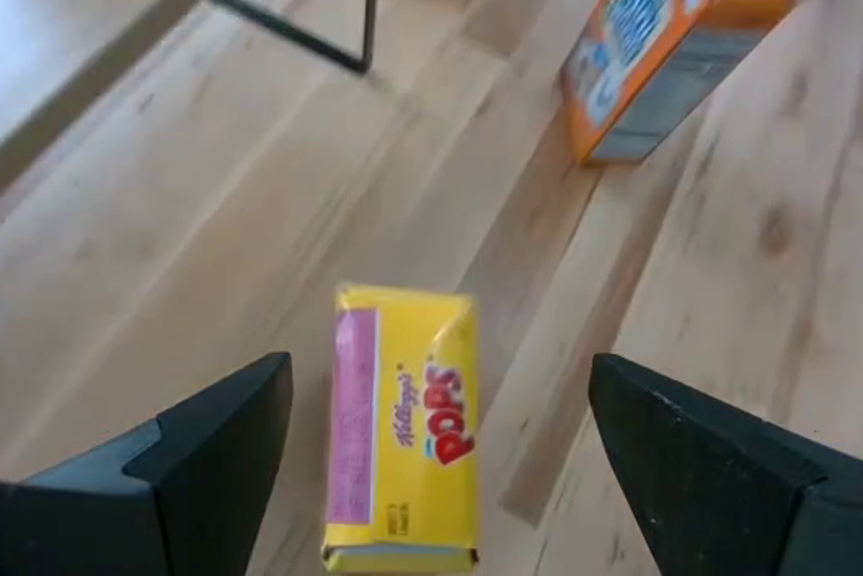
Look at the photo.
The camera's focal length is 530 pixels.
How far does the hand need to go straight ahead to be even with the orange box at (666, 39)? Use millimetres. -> 168 millimetres
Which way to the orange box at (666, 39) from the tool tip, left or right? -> right
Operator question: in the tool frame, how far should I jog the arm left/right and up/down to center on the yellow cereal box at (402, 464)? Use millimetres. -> left by 10 millimetres / down by 30 millimetres
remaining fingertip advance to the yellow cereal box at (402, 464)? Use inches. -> 0.4 inches
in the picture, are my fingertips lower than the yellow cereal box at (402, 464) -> no
